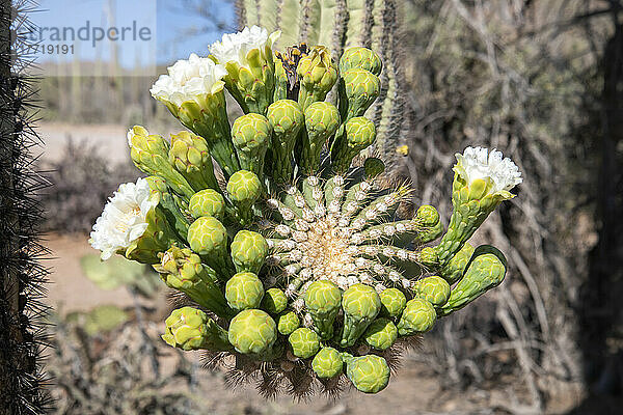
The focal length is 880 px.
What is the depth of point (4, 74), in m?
1.031
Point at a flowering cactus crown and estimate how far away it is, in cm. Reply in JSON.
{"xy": [296, 220], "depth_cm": 92.9}
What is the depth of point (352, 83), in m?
0.951
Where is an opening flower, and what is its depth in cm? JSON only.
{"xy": [123, 218], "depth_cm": 84.5}
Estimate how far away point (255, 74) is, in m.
0.903
